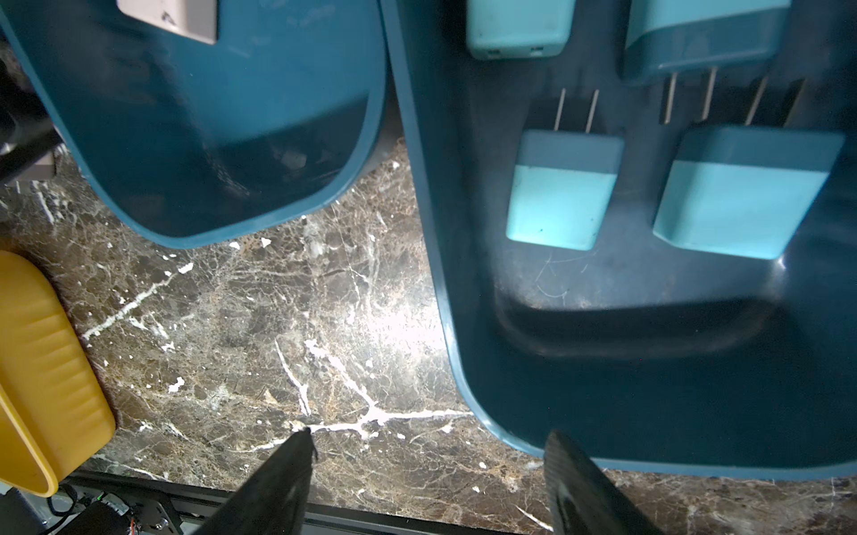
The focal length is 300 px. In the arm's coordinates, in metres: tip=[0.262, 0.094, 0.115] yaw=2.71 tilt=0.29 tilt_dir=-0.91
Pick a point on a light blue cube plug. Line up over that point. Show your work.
Light blue cube plug: at (748, 175)
Where the gripper would land: (449, 367)
Gap right in the image ~ 0.107 m
Gap up in the image ~ 0.074 m
Image right, in the arm's axes = (cos(yaw), sin(yaw)) = (cos(2.71), sin(2.71)) = (-0.908, 0.418)
Image up, in the arm's axes = (-sin(yaw), cos(yaw)) = (-0.418, -0.908)
Move = gap right * image right + gap up * image up = 0.107 * (-0.908, 0.418) + 0.074 * (-0.418, -0.908) = (-0.128, -0.022) m
New position = tip + move = (0.262, 0.094) + (-0.128, -0.022) = (0.134, 0.072) m
Length of the move = sqrt((-0.128)**2 + (-0.022)**2) = 0.130 m
Lined up already (within 0.02 m)? 0.130 >= 0.02, so no
